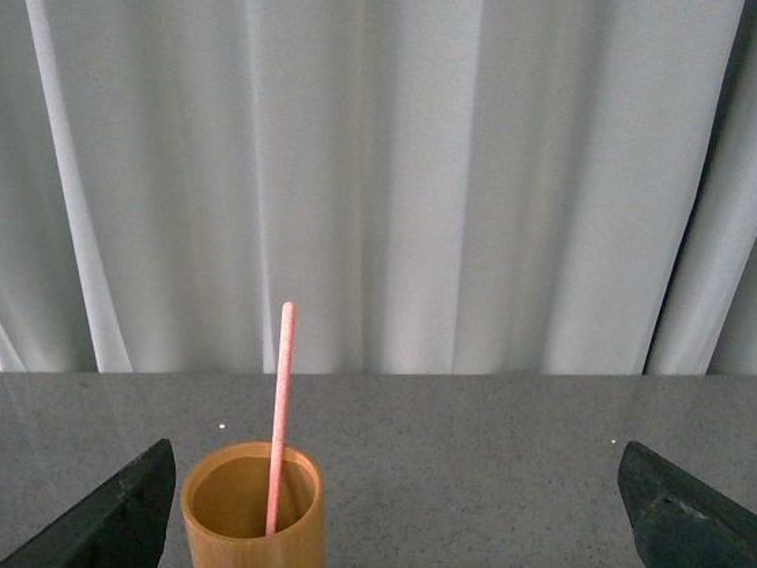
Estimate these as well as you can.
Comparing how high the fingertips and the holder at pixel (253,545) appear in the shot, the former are higher.
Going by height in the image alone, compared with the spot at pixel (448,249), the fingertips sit lower.
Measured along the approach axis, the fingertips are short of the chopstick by 18.0 cm.
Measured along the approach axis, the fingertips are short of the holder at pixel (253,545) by 10.9 cm.
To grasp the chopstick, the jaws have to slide left.
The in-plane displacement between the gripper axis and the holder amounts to 5.3 cm to the left and 16.2 cm down.
